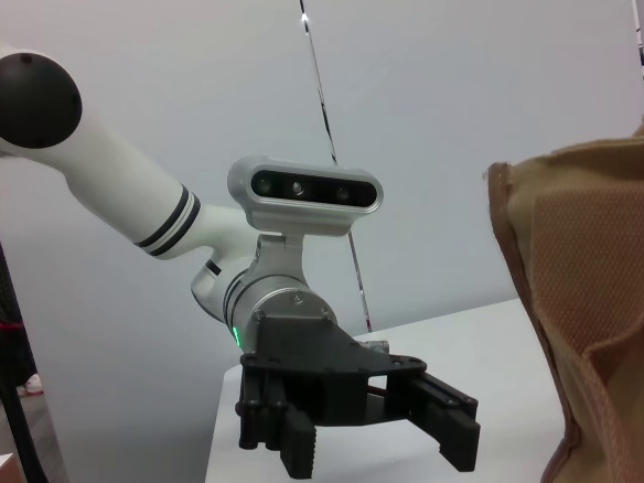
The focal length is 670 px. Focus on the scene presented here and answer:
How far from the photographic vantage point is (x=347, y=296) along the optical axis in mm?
858

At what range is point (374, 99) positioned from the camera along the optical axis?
0.826m

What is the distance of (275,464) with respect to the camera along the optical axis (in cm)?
54.3

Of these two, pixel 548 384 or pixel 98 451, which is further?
pixel 98 451

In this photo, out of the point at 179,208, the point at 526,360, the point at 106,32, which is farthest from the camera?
the point at 106,32

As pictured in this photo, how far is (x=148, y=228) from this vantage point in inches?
20.92

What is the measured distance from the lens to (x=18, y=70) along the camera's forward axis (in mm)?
440

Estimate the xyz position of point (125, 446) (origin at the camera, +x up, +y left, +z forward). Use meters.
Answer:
(-0.255, 0.245, 0.845)

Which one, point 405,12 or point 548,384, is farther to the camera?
point 405,12

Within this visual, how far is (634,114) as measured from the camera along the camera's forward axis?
850mm

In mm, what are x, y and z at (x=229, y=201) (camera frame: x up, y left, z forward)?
(50, 114, 829)

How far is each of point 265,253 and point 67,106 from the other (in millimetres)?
165

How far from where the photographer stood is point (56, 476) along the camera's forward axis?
2223 millimetres

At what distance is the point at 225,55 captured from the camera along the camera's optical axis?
80.7 centimetres

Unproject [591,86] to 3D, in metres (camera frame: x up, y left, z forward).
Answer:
(0.195, -0.340, 0.842)

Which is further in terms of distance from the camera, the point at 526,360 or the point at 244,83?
the point at 244,83

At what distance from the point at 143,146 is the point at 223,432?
36.8 cm

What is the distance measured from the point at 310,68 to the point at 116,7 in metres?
0.236

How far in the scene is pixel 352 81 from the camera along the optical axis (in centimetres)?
82.2

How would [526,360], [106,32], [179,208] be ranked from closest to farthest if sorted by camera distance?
[179,208] < [526,360] < [106,32]

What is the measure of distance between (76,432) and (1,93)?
533 millimetres

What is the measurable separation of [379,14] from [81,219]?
0.435m

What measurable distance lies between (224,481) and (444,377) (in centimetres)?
22.9
